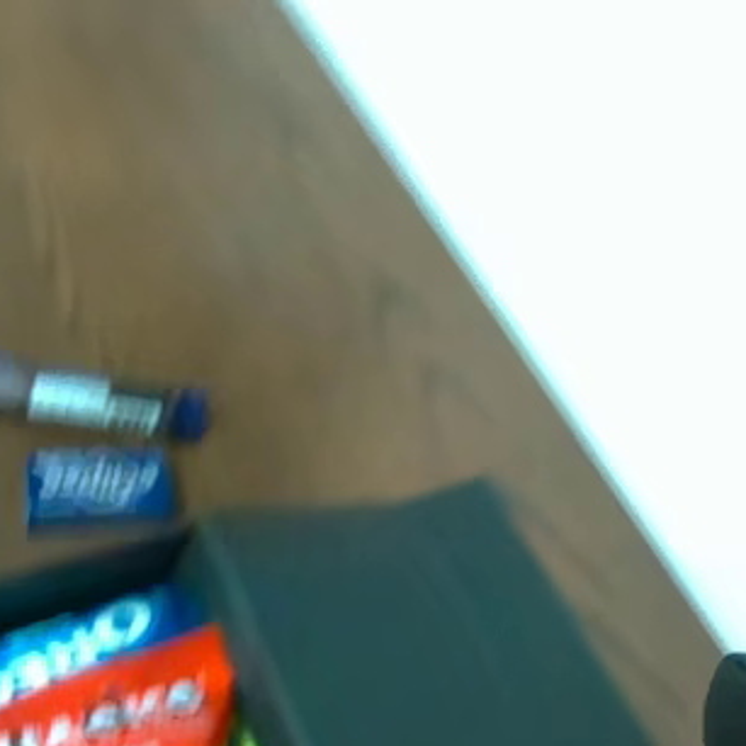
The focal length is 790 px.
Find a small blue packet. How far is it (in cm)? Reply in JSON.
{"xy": [100, 484], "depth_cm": 43.0}
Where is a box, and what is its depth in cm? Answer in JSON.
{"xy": [441, 720], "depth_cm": 40.3}
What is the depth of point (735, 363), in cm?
53.7
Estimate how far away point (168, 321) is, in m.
0.54
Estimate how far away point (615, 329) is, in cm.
60.6
